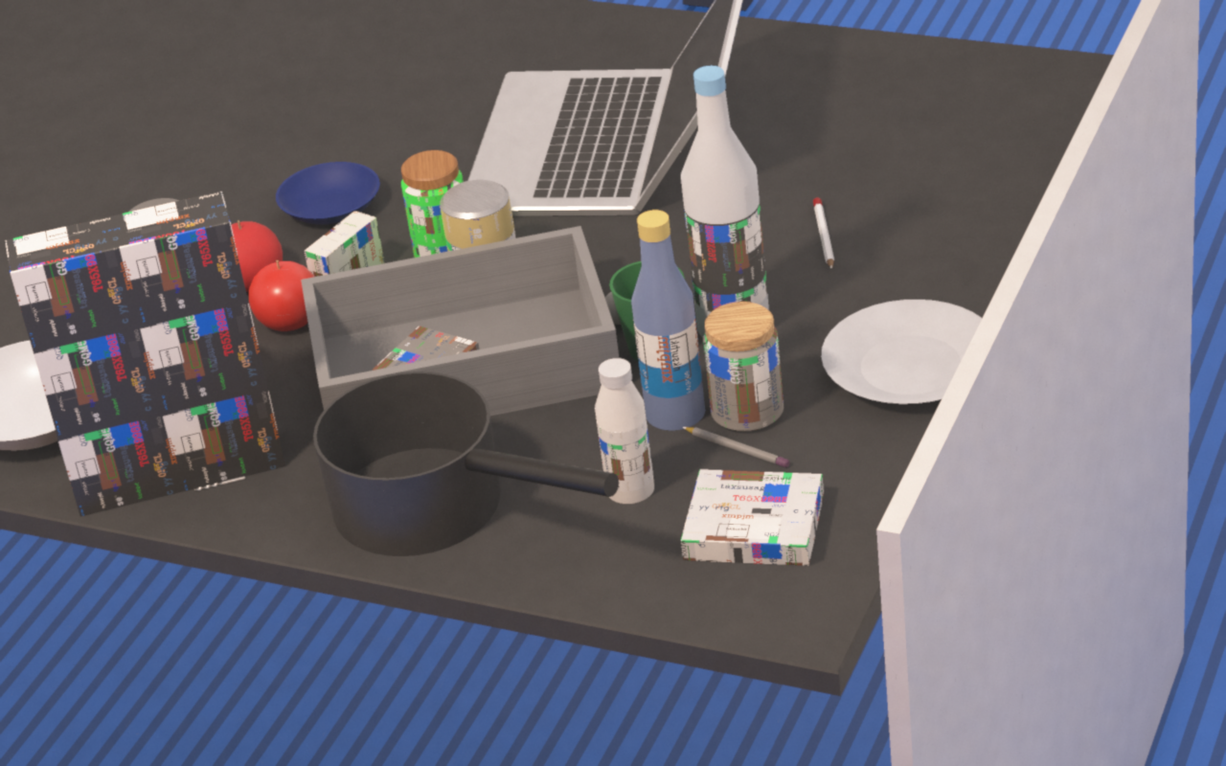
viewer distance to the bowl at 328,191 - 3.11 meters.
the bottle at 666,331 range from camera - 2.61 meters.
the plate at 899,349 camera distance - 2.74 meters.
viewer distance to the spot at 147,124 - 3.29 meters.
